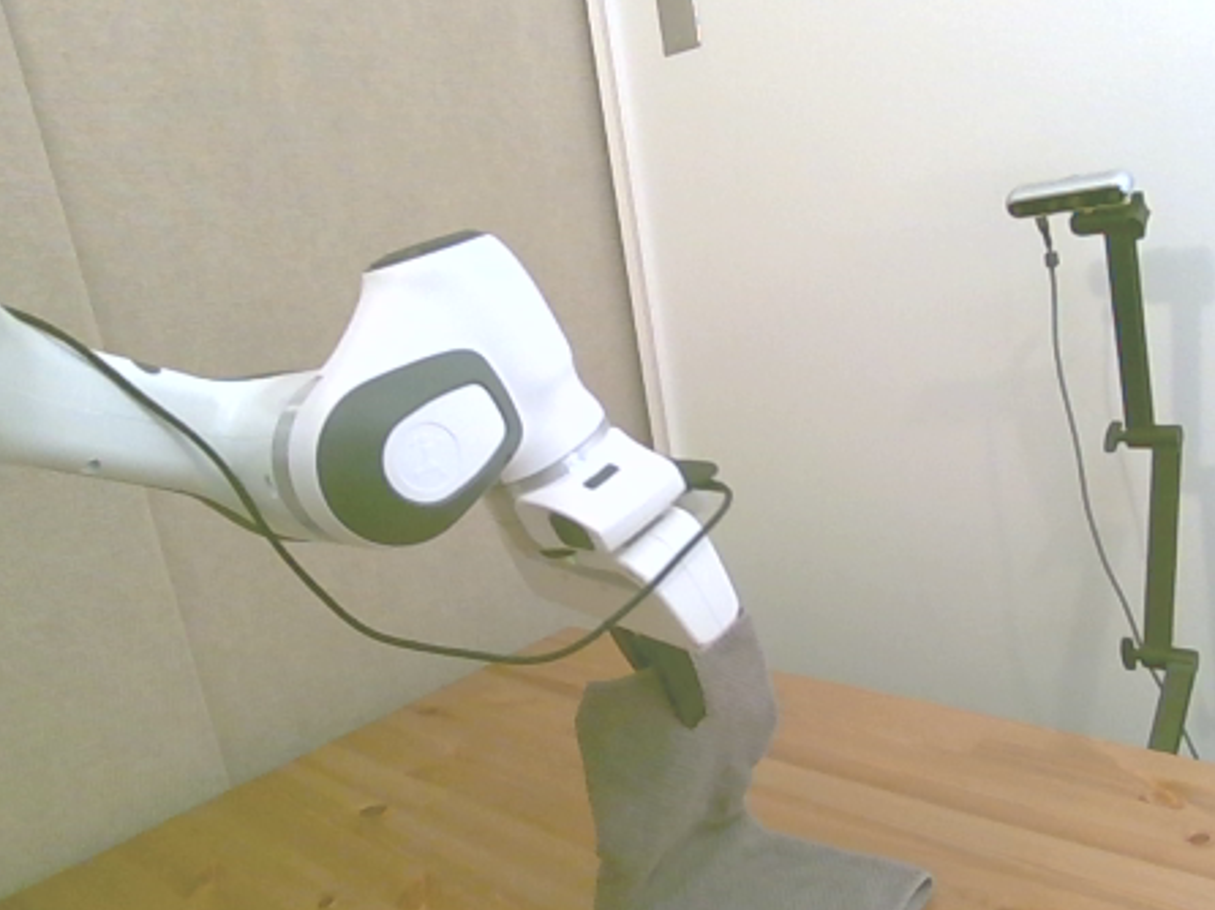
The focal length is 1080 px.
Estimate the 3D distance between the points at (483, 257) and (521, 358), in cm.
5.5
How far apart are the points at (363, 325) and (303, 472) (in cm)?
8.1
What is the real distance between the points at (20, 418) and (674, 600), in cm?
32.0
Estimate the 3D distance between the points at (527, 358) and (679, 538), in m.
0.126
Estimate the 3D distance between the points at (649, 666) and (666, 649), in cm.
2.4
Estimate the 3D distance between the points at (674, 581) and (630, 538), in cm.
3.4
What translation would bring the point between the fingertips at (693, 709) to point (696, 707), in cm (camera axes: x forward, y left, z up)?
-0.9, -0.2, 0.3
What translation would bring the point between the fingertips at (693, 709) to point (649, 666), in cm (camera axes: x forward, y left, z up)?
-2.7, 2.7, 3.3
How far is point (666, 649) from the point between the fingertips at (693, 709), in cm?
6.5
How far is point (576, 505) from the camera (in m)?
0.585
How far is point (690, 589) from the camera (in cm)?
59.1
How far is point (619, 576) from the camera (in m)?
0.631
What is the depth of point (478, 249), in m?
0.561
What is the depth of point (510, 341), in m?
0.568
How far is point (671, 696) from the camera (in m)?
0.708
